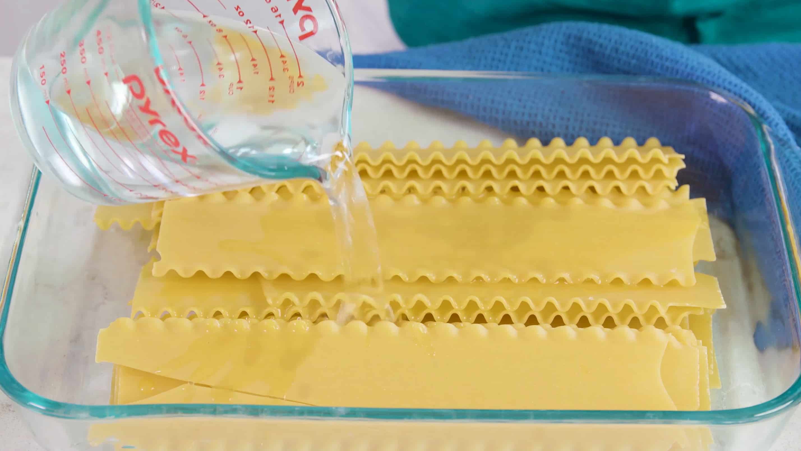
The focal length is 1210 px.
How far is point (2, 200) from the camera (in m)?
0.627
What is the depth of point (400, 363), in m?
0.504
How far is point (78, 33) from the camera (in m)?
0.433
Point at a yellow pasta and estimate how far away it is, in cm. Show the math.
Position in the image: (414, 361)
Opposite edges: (97, 352), (697, 375)
Span in pixels = √((697 − 97)² + (375 − 352)²) = 600 px
Real span ≈ 25.0 cm
Depth = focal length × real span ÷ span in pixels = 1210 × 25.0 ÷ 600 = 50.4 cm
